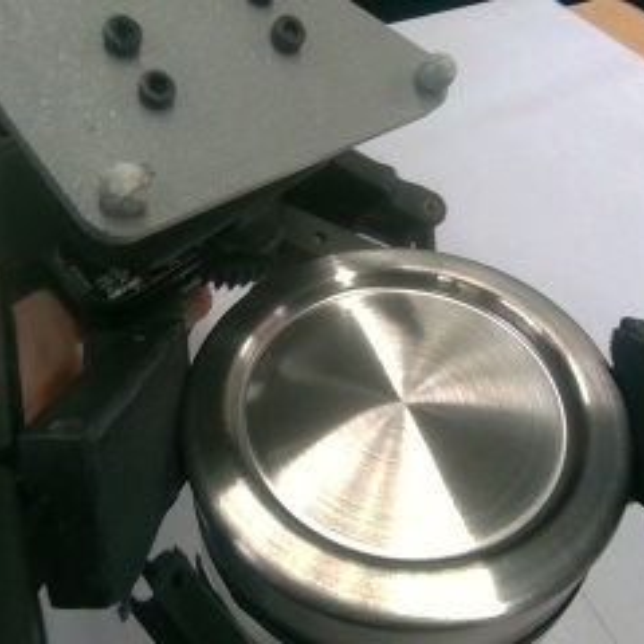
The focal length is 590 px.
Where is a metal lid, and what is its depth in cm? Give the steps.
Pixel: (406, 441)
Edge pixels: (186, 445), (626, 445)
Apparent size = 626 − 186 = 440 px
True size ≈ 6.1 cm
Distance = focal length × true size / apparent size = 590 × 6.1 / 440 = 8.2 cm
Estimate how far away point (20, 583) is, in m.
0.049
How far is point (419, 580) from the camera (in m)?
0.068
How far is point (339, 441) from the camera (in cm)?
7.9
